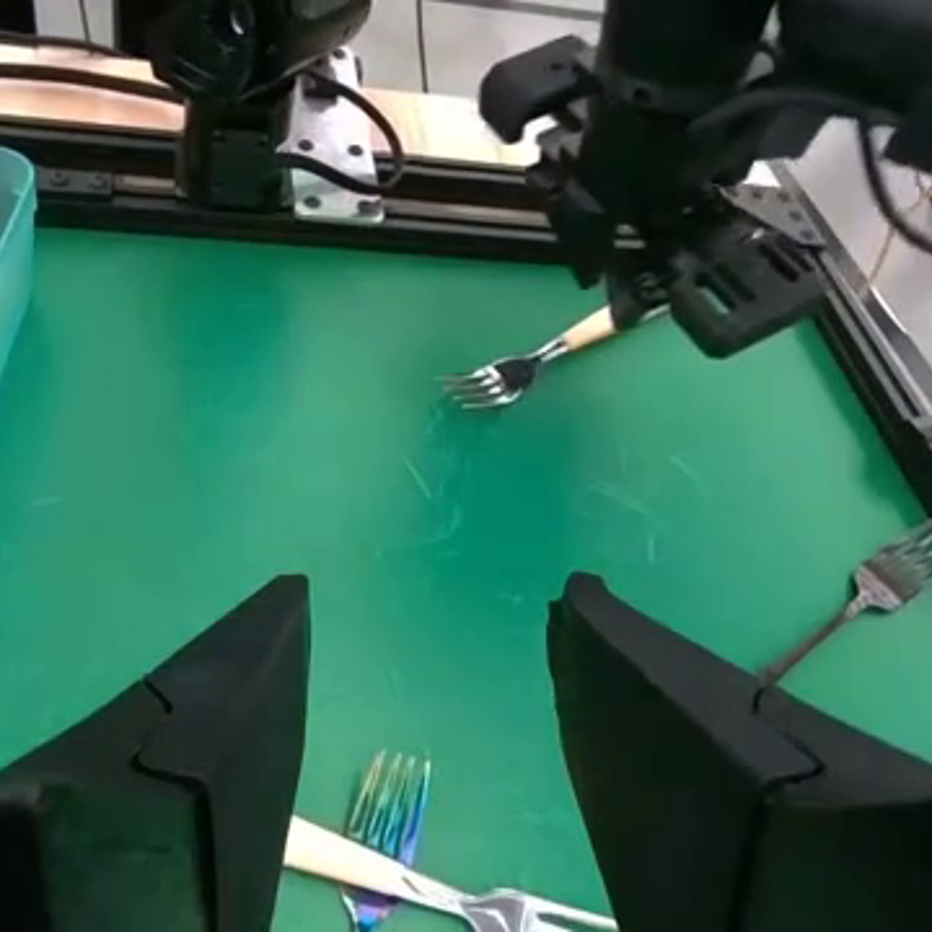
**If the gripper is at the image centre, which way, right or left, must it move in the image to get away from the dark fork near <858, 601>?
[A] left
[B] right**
[A]

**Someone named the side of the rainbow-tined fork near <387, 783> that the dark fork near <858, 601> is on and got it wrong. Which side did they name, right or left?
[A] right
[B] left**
[B]

